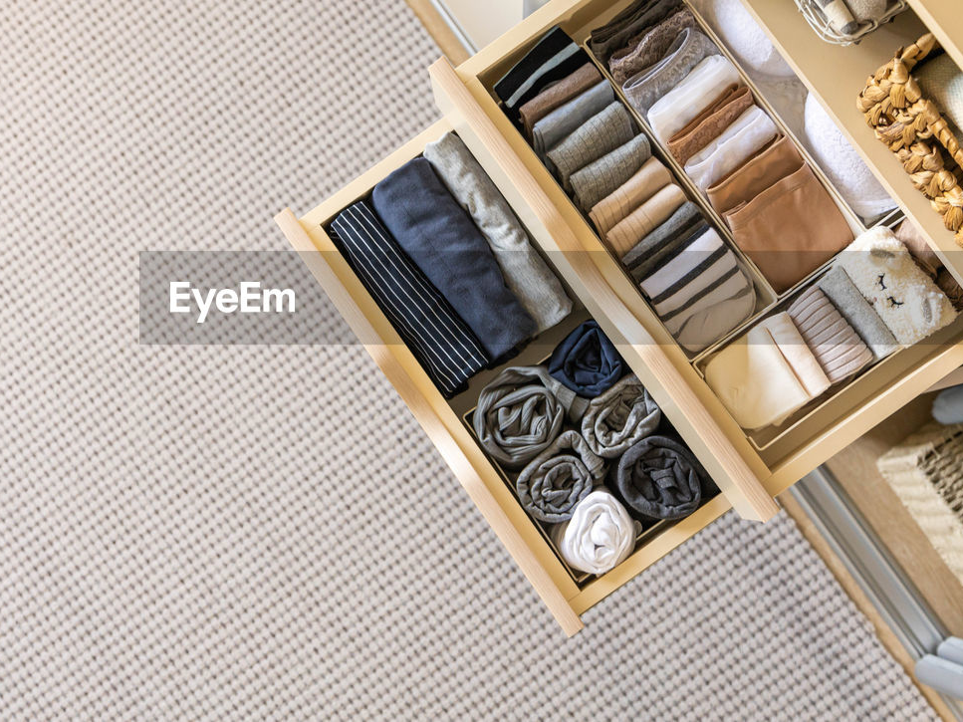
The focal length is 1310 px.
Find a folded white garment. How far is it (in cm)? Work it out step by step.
Pixel: (731, 148)
Edge pixels: (691, 179), (769, 118)
Span in pixels = sqrt((769 - 691)^2 + (179 - 118)^2) = 99 px
Real span ≈ 11.7 cm
Depth = focal length * real span / span in pixels = 1310 * 11.7 / 99 = 154.8 cm
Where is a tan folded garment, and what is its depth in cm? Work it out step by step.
Pixel: (830, 336)
Edge pixels: (800, 295), (856, 371)
Span in pixels = sqrt((856 - 800)^2 + (371 - 295)^2) = 94 px
Real span ≈ 11.0 cm
Depth = focal length * real span / span in pixels = 1310 * 11.0 / 94 = 153.3 cm
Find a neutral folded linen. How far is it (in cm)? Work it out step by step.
Pixel: (500, 231)
Edge pixels: (439, 139), (559, 321)
Span in pixels = sqrt((559 - 439)^2 + (321 - 139)^2) = 218 px
Real span ≈ 27.6 cm
Depth = focal length * real span / span in pixels = 1310 * 27.6 / 218 = 165.9 cm
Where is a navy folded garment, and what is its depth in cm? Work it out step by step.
Pixel: (452, 254)
Edge pixels: (393, 172), (516, 346)
Span in pixels = sqrt((516 - 393)^2 + (346 - 172)^2) = 213 px
Real span ≈ 27.0 cm
Depth = focal length * real span / span in pixels = 1310 * 27.0 / 213 = 166.1 cm
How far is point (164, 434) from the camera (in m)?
2.239
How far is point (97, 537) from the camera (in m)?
2.236
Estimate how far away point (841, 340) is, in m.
1.516
